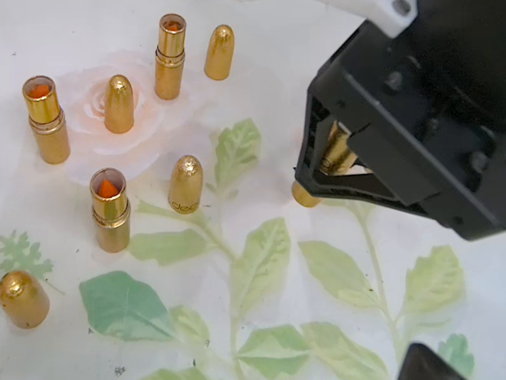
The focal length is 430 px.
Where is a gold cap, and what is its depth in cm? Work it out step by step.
Position in the image: (219, 58)
Edge pixels: (215, 80), (225, 25)
Span in the image = sqrt((225 - 215)^2 + (80 - 25)^2) = 56 px
Actual span ≈ 3.9 cm
Distance = focal length * actual span / span in the image = 430 * 3.9 / 56 = 29.9 cm
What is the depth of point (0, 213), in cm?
24.8
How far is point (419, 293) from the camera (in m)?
0.246
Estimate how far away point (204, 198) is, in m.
0.266
